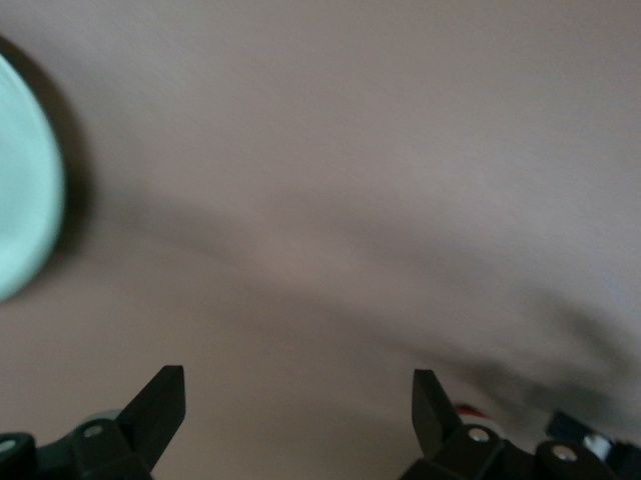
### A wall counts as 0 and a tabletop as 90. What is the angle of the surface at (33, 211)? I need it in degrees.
70

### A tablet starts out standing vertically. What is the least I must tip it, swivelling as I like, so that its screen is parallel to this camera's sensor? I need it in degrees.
75

